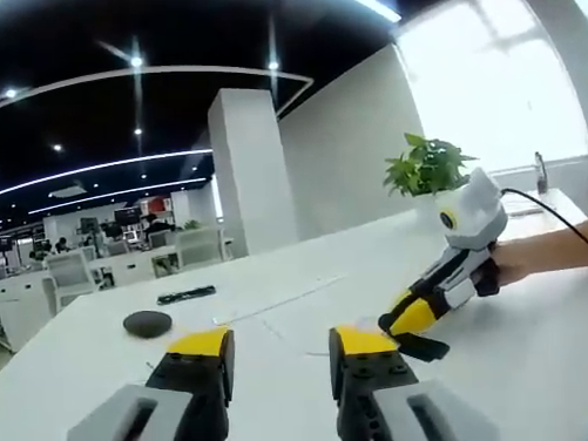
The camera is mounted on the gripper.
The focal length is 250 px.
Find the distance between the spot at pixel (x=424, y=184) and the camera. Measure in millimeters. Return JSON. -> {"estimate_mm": 780}
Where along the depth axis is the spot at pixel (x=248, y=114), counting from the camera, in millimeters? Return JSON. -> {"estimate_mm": 2810}
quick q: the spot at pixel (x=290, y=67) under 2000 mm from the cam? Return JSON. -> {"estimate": false}
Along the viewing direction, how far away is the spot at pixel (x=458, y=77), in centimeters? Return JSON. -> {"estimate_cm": 168.5}
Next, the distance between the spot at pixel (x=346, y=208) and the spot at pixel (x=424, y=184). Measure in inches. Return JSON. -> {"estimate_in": 96.5}
